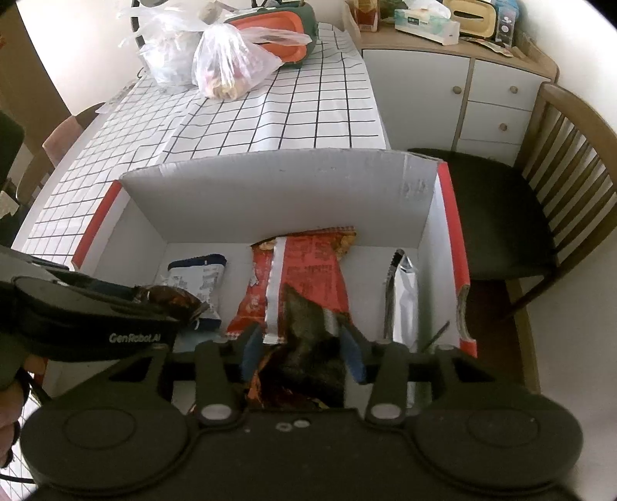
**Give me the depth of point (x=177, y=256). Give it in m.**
0.291 meters.

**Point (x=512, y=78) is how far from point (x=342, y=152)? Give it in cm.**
73.5 centimeters.

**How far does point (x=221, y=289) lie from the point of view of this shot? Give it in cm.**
26.3 centimeters.

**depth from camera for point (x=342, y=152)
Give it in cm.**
18.1 centimeters.

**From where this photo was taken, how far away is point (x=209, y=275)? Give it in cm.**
25.4 centimeters.

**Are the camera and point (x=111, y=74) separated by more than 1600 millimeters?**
No.

